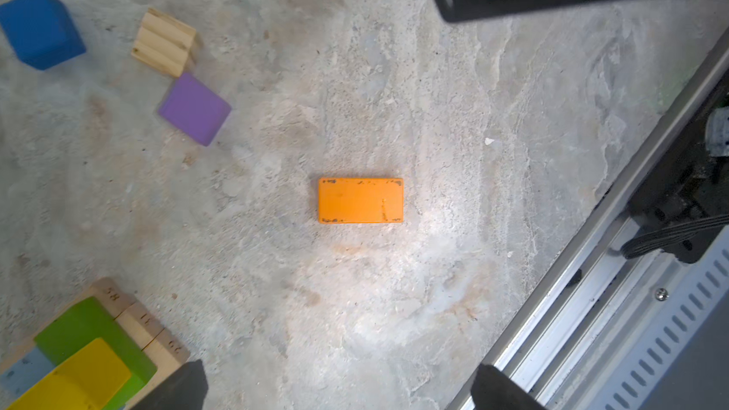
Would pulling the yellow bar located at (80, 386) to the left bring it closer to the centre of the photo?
no
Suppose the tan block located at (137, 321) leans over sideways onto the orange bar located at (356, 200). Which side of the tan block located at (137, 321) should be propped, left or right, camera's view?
right
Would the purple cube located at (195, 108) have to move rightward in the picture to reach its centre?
yes
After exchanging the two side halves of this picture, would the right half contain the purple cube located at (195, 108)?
yes
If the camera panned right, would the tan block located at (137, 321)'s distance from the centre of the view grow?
yes
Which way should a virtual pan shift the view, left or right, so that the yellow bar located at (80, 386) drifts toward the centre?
left
